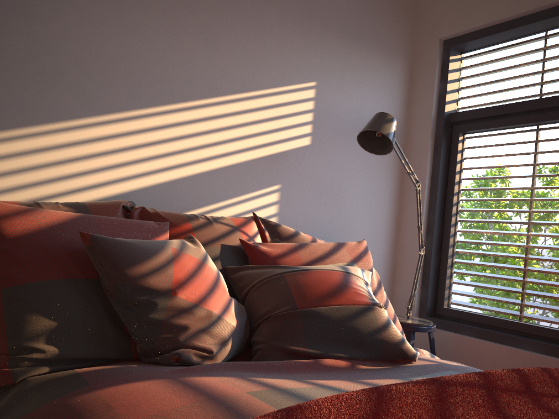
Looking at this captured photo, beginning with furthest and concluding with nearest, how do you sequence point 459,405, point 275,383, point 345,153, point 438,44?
point 438,44 → point 345,153 → point 275,383 → point 459,405

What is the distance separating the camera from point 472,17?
318cm

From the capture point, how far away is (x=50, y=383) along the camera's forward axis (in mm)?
1254

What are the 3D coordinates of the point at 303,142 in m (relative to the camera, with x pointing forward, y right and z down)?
(2.93, 0.14, -0.40)

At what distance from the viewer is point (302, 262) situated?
218cm

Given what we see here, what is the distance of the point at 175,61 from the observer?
2439 mm

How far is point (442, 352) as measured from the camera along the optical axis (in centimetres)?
307

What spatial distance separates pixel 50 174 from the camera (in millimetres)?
2099

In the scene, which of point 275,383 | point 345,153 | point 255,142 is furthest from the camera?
point 345,153

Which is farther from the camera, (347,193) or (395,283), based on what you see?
(395,283)

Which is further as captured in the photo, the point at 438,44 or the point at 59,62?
the point at 438,44

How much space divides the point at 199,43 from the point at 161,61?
238 millimetres

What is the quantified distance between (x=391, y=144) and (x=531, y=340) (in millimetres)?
1357

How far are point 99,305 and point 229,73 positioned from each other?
1.54 m

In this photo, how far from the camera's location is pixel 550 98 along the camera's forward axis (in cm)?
283

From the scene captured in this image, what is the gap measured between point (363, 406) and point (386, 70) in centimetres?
282

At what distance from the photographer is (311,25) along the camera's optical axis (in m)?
2.95

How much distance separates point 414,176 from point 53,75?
1.94 m

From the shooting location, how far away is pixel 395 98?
3.40 metres

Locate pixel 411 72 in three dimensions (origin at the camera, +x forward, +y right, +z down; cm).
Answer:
(350, 93, -96)

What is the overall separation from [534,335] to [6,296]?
8.82 feet

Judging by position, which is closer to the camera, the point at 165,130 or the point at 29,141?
the point at 29,141

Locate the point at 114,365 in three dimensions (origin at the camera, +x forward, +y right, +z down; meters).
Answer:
(1.37, -0.47, 0.44)
